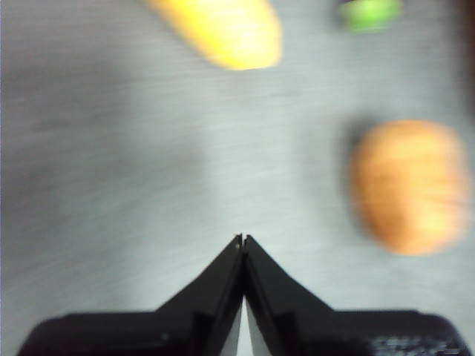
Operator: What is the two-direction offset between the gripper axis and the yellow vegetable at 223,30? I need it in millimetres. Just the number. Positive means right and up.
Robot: -11, 84
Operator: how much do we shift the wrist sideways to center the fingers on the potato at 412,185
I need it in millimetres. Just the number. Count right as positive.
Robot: 106
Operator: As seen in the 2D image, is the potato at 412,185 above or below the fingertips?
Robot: above
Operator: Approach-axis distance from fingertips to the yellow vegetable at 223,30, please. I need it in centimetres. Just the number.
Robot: 9.5
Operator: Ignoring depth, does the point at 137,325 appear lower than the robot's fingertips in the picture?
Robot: yes
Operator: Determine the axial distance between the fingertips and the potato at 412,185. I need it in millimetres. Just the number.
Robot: 81
